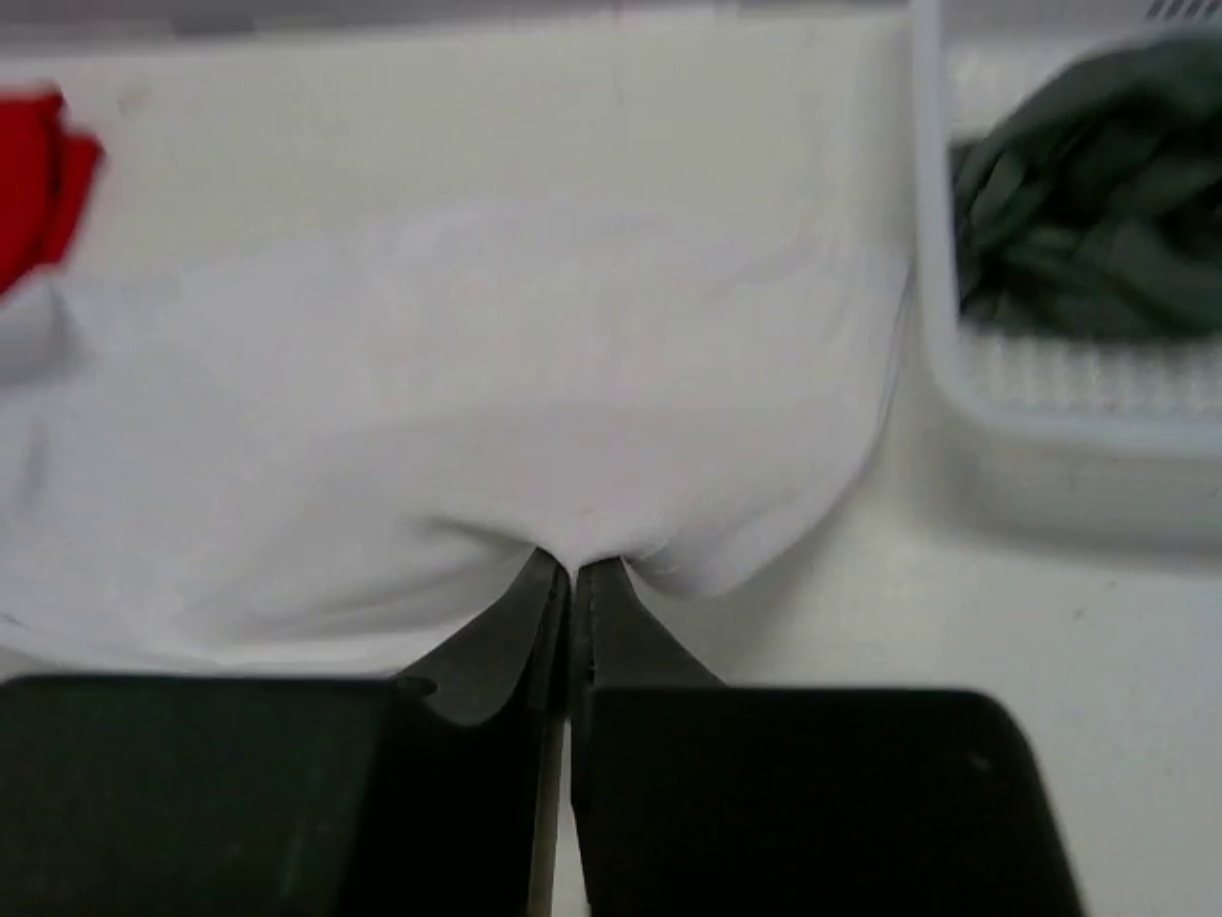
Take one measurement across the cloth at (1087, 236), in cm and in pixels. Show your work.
Physical span ≈ 12.7 cm
Opposite edges: (1087, 60), (1087, 337)
Span in the image = 337 − 60 = 277 px
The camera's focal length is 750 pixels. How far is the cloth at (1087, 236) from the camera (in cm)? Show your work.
Distance = focal length × physical span ÷ span in the image = 750 × 12.7 ÷ 277 = 34.4 cm
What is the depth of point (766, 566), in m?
0.385
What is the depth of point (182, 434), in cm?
40.0
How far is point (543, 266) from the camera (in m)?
0.444
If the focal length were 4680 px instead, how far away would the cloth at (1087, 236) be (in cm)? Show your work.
Distance = focal length × physical span ÷ span in the image = 4680 × 12.7 ÷ 277 = 214.6 cm
